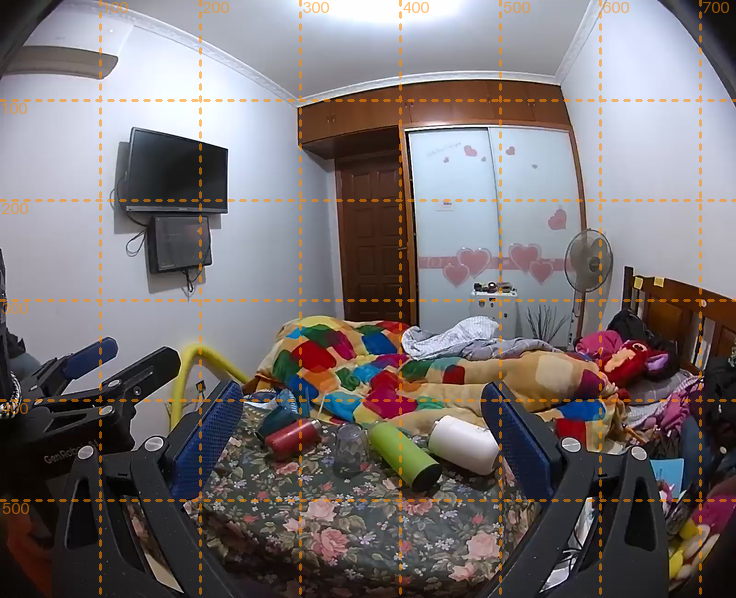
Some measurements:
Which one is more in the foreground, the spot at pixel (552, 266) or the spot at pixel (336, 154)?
The spot at pixel (552, 266).
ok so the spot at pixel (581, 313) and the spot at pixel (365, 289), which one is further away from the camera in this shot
The spot at pixel (365, 289).
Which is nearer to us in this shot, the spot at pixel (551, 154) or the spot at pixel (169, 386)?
The spot at pixel (169, 386).
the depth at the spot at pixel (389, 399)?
86 cm.
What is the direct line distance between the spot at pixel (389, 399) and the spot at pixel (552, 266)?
195 cm.
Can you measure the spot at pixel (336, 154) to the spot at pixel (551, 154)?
224 cm.
